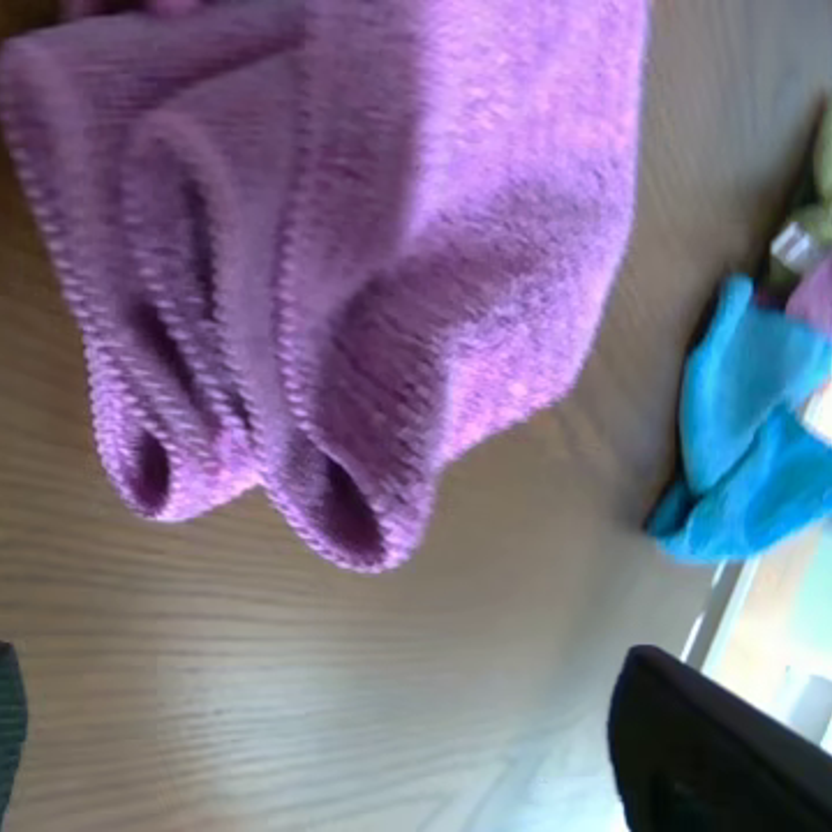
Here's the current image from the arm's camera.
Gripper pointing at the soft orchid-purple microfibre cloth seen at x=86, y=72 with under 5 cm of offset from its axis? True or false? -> false
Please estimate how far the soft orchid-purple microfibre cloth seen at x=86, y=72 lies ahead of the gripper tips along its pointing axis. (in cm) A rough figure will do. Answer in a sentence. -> Counting only the direction the gripper points, the soft orchid-purple microfibre cloth seen at x=86, y=72 is ahead of the jaw tips by 4 cm.
